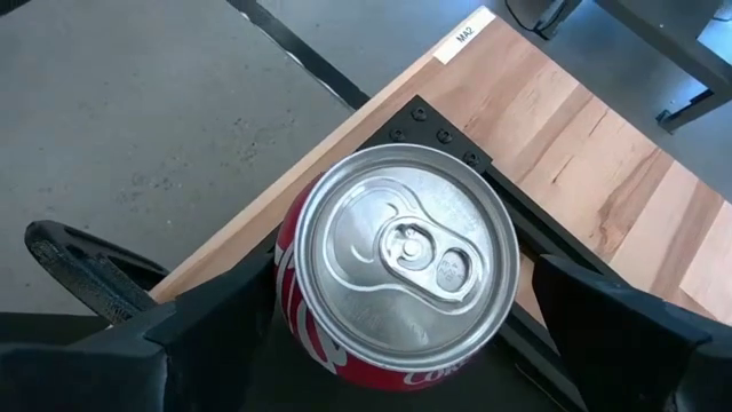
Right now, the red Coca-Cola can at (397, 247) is 2.7 cm from the gripper tips.
